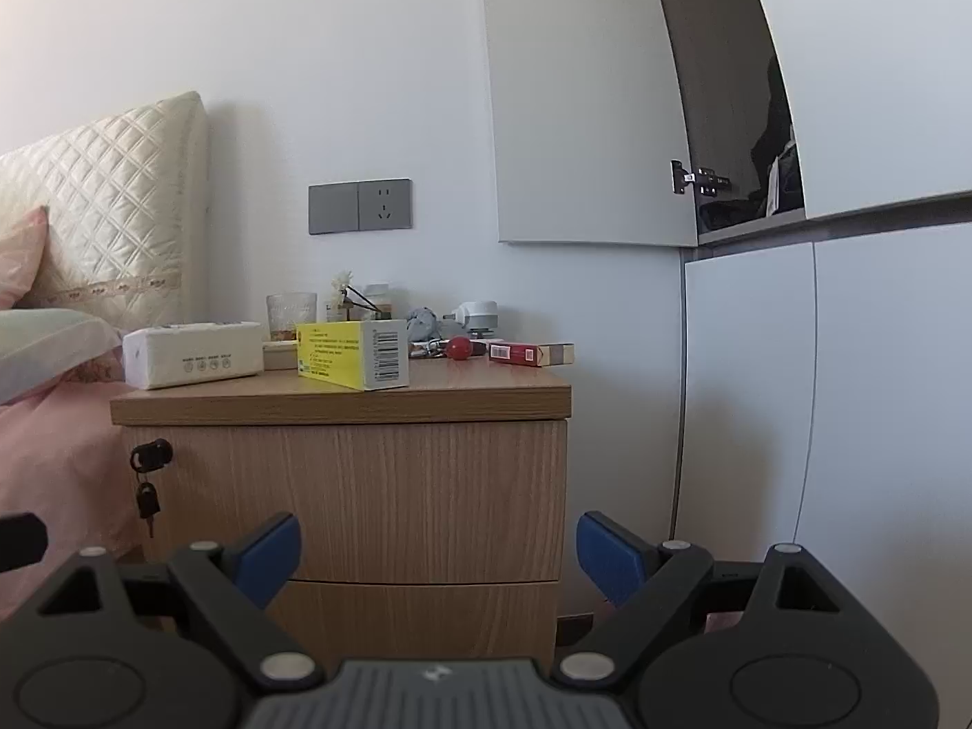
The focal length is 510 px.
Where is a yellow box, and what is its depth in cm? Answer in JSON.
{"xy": [352, 353], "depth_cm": 39.2}
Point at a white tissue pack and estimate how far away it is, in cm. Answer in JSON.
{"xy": [193, 363], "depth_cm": 47.2}
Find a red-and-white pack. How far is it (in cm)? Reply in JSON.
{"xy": [527, 353], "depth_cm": 52.4}
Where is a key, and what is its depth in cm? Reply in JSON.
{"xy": [149, 464], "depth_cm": 39.4}
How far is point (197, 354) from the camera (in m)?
0.473
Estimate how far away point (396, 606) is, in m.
0.428
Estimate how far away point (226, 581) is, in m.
0.078
